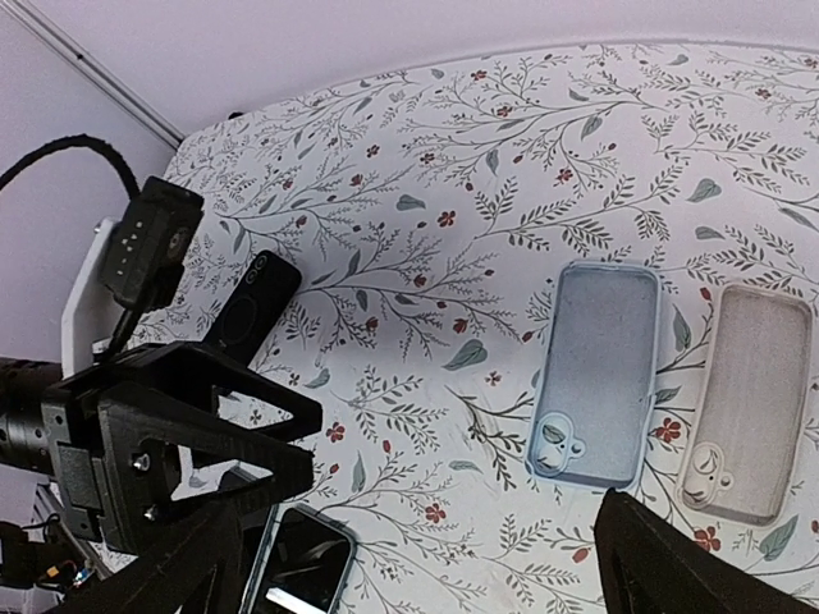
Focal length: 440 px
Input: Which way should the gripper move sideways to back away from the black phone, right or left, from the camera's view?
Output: right
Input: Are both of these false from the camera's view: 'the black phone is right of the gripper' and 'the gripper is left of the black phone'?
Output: yes
